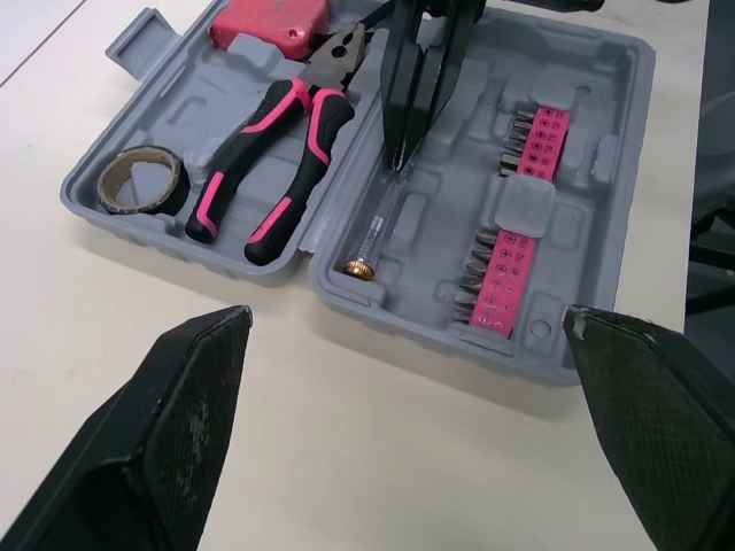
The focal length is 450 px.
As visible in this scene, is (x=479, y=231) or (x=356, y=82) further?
(x=356, y=82)

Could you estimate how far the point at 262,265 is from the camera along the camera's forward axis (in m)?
0.199

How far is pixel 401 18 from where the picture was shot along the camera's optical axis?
195 mm

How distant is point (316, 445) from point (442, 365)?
6.0cm

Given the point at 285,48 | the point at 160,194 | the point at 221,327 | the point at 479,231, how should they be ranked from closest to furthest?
the point at 221,327 → the point at 479,231 → the point at 160,194 → the point at 285,48

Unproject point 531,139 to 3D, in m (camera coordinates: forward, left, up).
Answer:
(0.214, -0.075, 0.065)

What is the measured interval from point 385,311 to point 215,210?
0.307ft

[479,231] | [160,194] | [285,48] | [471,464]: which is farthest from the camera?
[285,48]

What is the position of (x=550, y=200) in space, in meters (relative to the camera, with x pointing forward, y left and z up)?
(0.196, -0.077, 0.033)

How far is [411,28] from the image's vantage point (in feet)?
0.633

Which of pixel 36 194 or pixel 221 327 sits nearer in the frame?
pixel 221 327

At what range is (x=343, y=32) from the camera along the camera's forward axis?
254 millimetres

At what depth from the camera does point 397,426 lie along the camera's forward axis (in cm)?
17.9

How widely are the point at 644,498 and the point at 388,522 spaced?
0.113 m

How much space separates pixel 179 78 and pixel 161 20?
0.030 metres

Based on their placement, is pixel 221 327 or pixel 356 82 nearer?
pixel 221 327

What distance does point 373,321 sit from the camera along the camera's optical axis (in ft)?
0.597

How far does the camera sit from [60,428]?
184 millimetres

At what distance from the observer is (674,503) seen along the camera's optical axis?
0.217 ft

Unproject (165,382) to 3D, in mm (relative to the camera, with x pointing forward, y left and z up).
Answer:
(63, 29, -15)

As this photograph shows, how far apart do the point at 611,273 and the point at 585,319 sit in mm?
101

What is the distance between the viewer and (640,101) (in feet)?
0.717

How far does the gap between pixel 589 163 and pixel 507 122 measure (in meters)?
0.045
